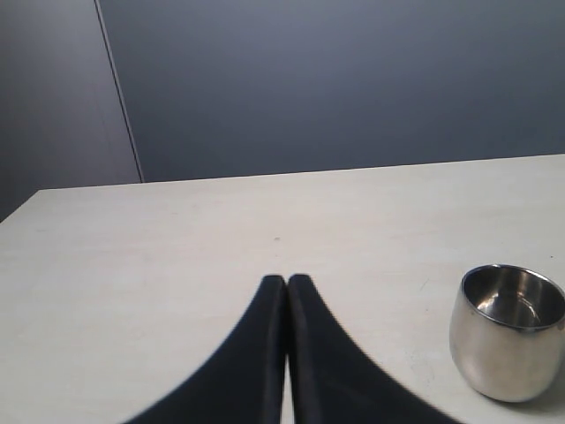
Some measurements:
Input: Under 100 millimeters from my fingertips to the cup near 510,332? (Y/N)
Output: N
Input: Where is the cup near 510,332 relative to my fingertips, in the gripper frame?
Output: right by 155 millimeters, down by 122 millimeters, forward by 146 millimeters
